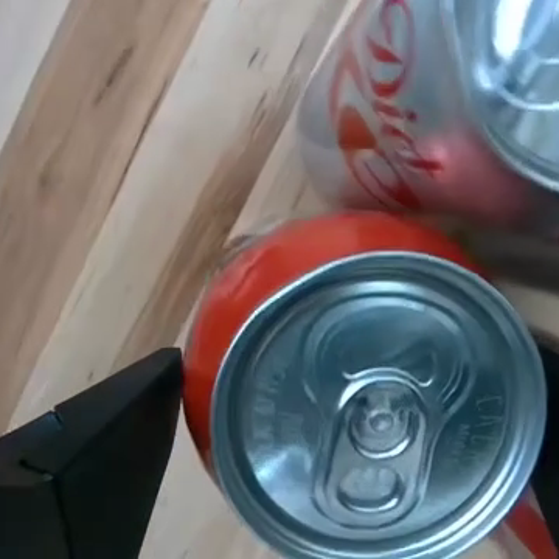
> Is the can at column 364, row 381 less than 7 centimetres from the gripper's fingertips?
yes
